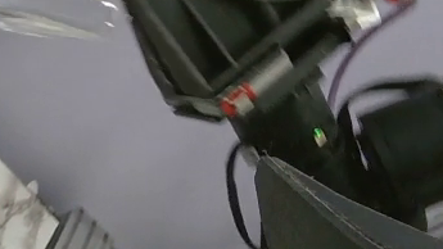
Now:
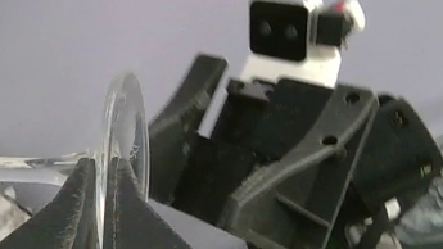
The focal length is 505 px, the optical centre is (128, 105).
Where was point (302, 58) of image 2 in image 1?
moved
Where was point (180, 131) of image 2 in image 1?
moved
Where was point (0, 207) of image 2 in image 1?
[18, 194]
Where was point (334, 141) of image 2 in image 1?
moved
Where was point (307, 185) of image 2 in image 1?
moved
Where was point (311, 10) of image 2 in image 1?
moved
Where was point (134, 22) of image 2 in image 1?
hidden
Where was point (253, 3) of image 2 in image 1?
moved
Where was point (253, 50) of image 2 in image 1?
moved
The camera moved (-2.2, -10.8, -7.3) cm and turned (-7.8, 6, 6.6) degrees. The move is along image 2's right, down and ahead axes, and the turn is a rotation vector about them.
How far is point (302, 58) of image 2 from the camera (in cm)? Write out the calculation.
Same point in image 1: it moved, so can't triangulate
Estimated depth ≈ 31.8 cm
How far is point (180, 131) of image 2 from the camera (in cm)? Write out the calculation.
Same point in image 1: it moved, so can't triangulate
Estimated depth ≈ 29.4 cm
